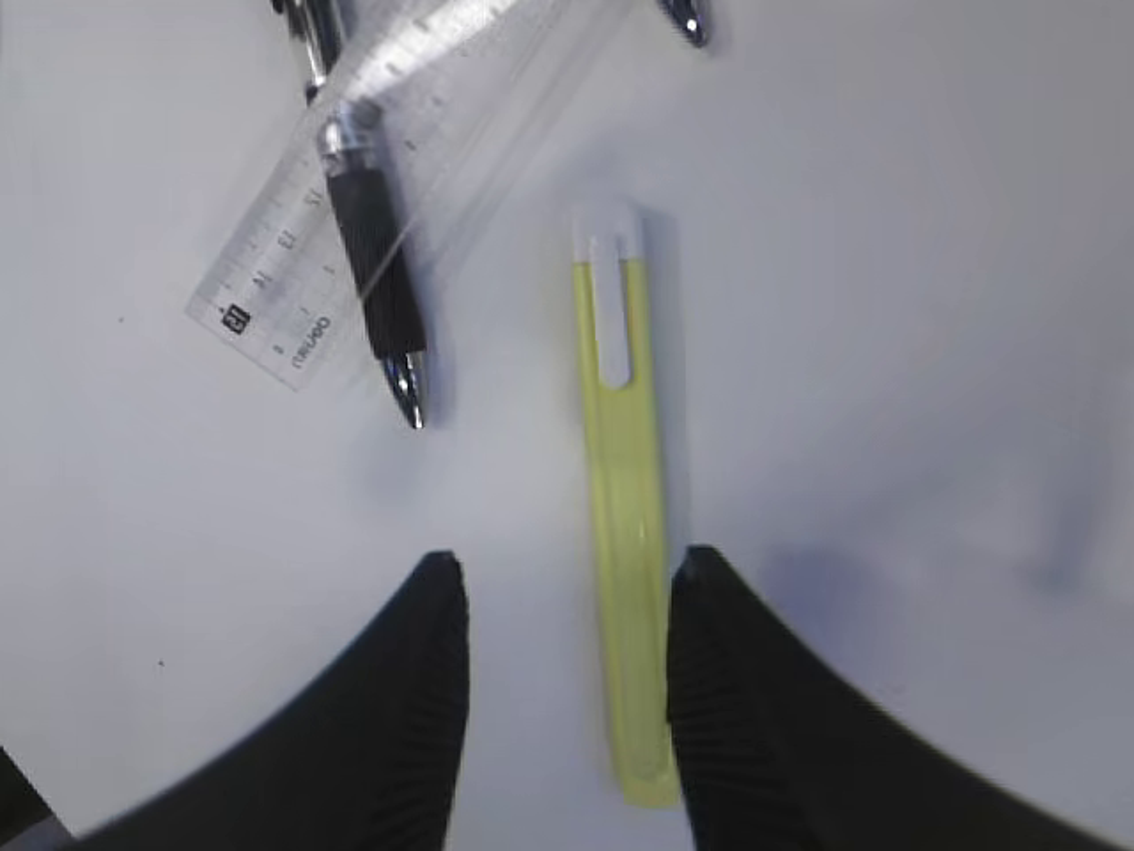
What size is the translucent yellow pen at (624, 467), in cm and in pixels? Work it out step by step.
Real size ≈ 12.7 cm
Edge pixels: (604, 203), (650, 805)
Size in pixels = √((650 - 604)² + (805 - 203)²) = 604 px
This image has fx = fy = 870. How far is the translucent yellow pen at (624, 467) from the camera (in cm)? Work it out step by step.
Distance from the camera = focal length · real size / size in pixels = 870 · 12.7 / 604 = 18.3 cm
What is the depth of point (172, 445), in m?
0.200
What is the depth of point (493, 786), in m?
0.199
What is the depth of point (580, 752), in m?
0.195
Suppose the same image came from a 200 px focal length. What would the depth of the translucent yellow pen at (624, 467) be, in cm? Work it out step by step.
Distance from the camera = focal length · real size / size in pixels = 200 · 12.7 / 604 = 4.2 cm
